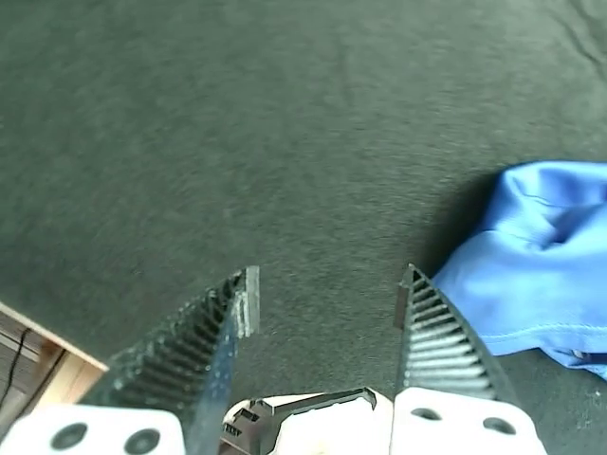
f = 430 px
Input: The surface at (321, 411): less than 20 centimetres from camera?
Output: No.
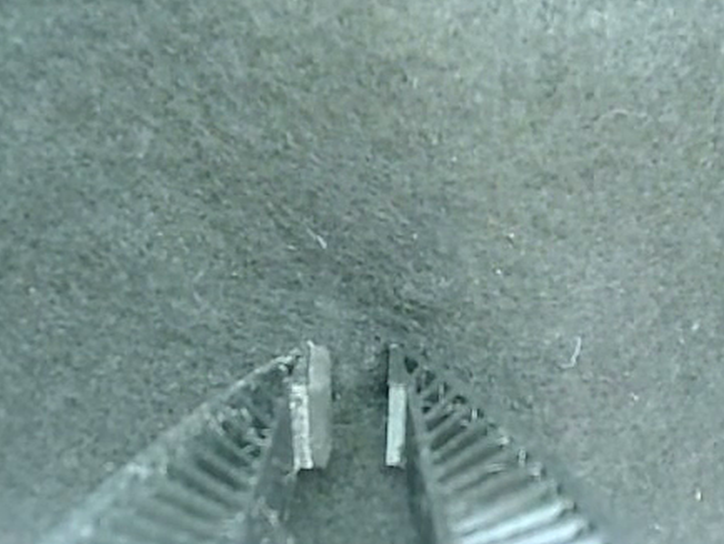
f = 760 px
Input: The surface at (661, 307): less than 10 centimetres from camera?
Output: No.
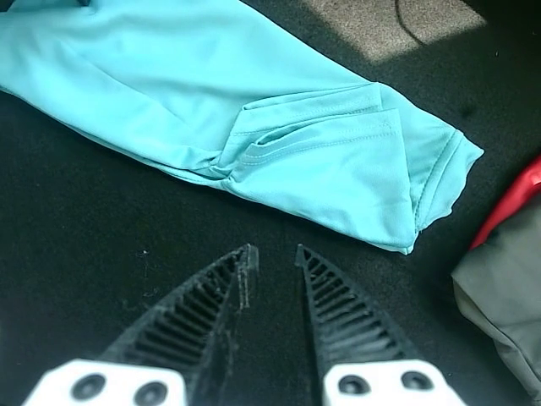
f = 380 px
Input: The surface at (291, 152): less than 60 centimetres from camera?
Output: Yes.
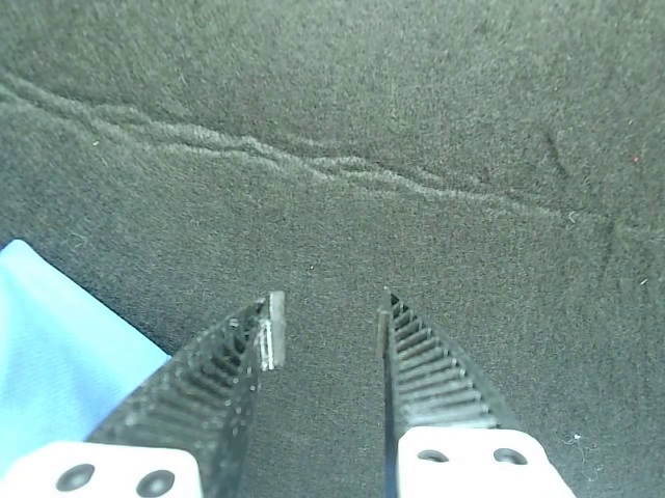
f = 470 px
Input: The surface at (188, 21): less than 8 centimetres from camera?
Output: No.
